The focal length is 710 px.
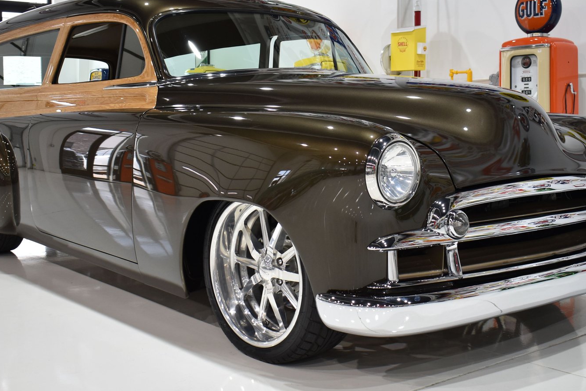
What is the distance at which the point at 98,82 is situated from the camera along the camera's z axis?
3.38 m

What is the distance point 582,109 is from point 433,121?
13.7 ft

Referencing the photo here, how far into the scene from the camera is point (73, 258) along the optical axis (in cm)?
456

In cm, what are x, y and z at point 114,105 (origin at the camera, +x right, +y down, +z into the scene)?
(-82, -41, 321)

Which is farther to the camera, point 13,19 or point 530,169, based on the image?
point 13,19

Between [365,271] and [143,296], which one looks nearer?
[365,271]

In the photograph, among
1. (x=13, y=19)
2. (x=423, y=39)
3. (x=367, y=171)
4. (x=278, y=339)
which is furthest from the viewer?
(x=423, y=39)

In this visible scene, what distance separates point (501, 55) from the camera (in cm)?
608

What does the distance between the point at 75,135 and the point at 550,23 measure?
163 inches

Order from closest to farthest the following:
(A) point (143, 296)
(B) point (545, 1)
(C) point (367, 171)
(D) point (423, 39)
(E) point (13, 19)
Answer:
(C) point (367, 171) < (A) point (143, 296) < (E) point (13, 19) < (B) point (545, 1) < (D) point (423, 39)

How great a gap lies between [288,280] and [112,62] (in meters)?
1.51

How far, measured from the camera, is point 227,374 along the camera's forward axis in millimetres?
2534

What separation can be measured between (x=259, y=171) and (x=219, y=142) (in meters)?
0.27

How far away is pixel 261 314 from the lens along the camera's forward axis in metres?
2.67

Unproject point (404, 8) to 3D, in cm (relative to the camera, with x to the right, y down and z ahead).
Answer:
(116, -195, 731)

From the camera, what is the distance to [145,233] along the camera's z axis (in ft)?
9.60

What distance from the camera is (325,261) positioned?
88.0 inches

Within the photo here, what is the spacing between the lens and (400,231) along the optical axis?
86.1 inches

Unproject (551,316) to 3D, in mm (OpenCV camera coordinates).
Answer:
(1161, 542, 3217)

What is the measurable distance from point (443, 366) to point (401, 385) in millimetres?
240

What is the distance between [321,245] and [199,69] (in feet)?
4.19

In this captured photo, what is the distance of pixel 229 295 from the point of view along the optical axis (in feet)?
9.05

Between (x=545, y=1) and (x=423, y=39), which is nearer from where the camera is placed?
(x=545, y=1)
